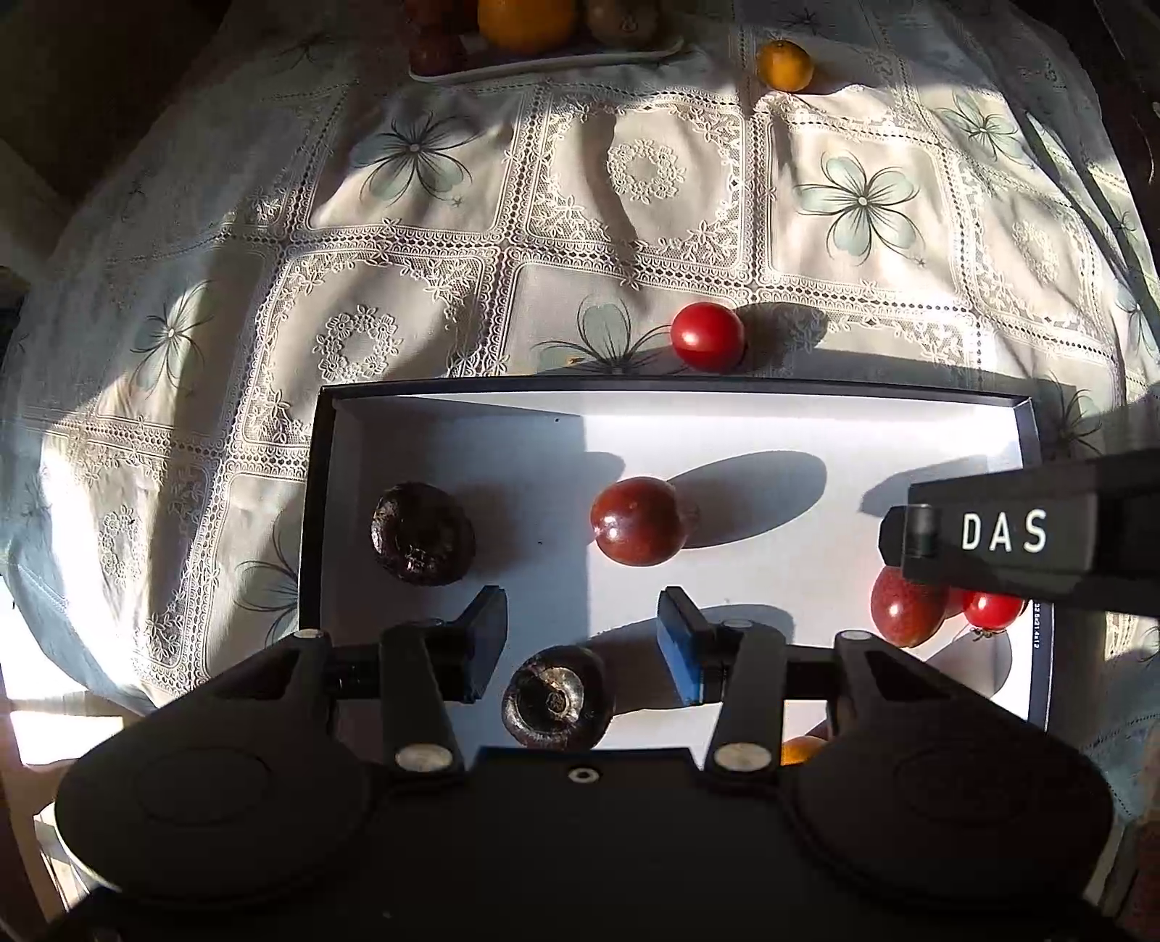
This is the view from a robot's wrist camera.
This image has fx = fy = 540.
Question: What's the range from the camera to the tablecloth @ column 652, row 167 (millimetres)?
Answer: Around 270 millimetres.

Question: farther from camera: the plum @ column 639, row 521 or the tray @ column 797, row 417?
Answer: Farther: the tray

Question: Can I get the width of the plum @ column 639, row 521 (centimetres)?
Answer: Looks like 3.5 centimetres.

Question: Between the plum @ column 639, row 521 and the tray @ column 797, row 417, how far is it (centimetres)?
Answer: Best guess: 9.4 centimetres.

